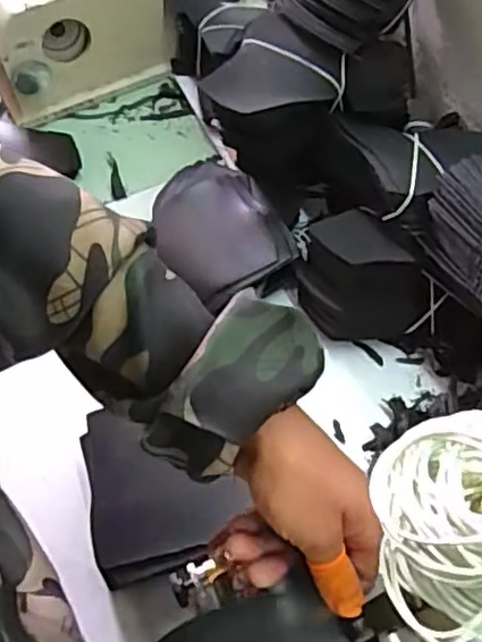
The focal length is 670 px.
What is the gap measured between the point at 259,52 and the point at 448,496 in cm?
47.6

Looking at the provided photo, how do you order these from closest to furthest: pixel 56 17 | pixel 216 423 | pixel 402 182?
pixel 216 423, pixel 402 182, pixel 56 17

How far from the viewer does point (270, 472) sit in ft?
1.12

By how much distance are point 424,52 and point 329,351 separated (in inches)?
13.06

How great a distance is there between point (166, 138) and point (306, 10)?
0.907ft

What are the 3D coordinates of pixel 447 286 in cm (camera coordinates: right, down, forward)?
(16.8, -3.0, 54.1)

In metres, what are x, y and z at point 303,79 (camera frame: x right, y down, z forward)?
(0.055, -0.214, 0.574)

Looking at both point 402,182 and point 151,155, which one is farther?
point 151,155

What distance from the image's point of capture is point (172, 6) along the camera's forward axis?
76.6 cm

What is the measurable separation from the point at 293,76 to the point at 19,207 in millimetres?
325

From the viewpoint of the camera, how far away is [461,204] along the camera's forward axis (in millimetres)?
505

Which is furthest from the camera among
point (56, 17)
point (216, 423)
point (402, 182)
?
point (56, 17)

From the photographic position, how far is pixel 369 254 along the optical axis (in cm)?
56.3

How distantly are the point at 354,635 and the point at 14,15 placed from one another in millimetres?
675

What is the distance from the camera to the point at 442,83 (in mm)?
664

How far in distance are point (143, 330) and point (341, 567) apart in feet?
0.53

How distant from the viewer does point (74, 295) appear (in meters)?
0.34

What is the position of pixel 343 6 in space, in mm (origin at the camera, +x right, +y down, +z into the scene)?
(87, -270, 546)

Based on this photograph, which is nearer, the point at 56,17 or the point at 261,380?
the point at 261,380

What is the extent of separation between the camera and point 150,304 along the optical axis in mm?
352

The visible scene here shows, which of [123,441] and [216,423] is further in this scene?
[123,441]

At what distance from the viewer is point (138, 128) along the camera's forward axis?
31.93 inches

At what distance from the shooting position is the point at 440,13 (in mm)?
630
